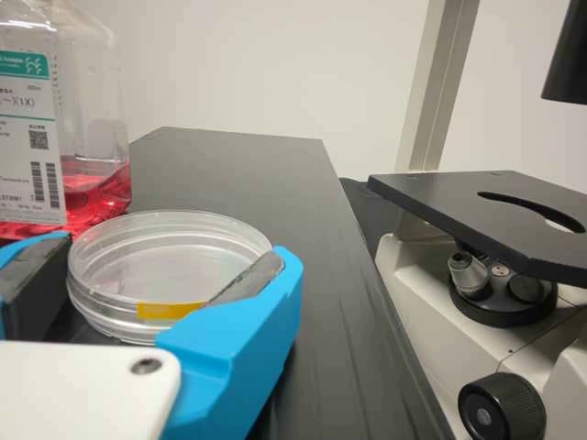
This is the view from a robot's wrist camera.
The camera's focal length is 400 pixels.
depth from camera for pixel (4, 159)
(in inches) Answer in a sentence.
The distance between the lens and pixel (4, 159) is 8.4 inches.
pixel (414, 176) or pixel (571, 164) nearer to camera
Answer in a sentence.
Comparing pixel (414, 176) with pixel (571, 164), the nearer to the camera is pixel (414, 176).
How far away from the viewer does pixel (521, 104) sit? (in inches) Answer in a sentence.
In this image, the depth of pixel (521, 104) is roughly 39.8 inches.
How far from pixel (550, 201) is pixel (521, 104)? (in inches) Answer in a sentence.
The Euclidean distance from pixel (521, 104) to pixel (550, 201) measures 32.4 inches.
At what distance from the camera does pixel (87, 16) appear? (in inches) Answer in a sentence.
The scene depth at pixel (87, 16) is 9.1 inches.
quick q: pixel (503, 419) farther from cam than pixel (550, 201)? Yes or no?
no
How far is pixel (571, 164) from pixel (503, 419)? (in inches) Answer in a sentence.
The 3D distance between pixel (571, 164) and pixel (503, 419) comes to 41.2 inches.
